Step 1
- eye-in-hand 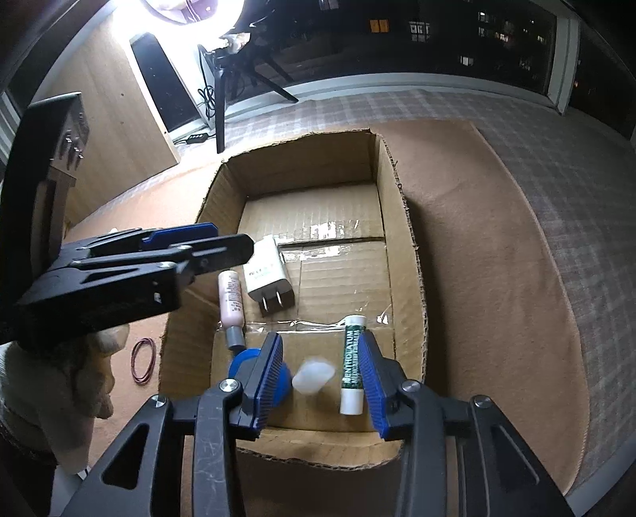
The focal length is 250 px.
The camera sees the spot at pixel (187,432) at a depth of 6.3 centimeters.
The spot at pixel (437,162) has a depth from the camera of 25.3 centimeters.
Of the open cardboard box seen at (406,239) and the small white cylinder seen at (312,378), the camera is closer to the open cardboard box.
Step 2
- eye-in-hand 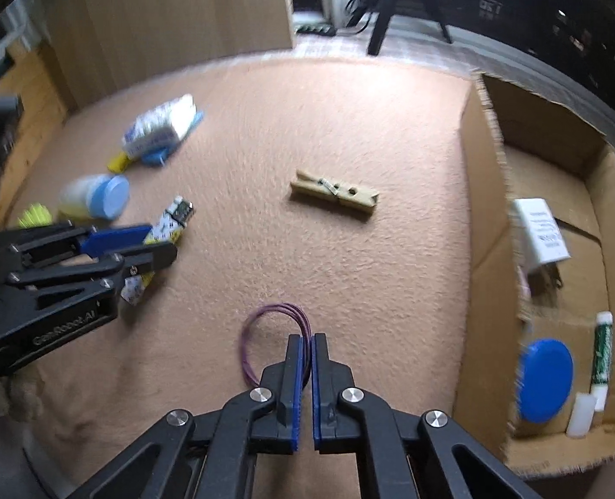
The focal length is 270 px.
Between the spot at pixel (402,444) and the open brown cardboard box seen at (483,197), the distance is 14.3 centimeters.
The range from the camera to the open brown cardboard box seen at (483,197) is 13.4 centimeters.
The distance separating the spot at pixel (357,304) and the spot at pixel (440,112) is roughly 20.6 centimeters.
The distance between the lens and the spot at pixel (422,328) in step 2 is 13.8 centimeters.
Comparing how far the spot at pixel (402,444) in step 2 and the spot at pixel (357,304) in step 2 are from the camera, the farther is the spot at pixel (357,304) in step 2.
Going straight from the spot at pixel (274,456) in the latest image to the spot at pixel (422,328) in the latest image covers 11.2 centimeters.
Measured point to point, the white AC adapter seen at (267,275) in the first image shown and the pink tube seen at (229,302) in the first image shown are 4.1 centimeters apart.
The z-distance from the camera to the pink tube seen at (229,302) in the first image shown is 19.9 centimeters.
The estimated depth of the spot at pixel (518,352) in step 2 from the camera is 6.9 centimeters.
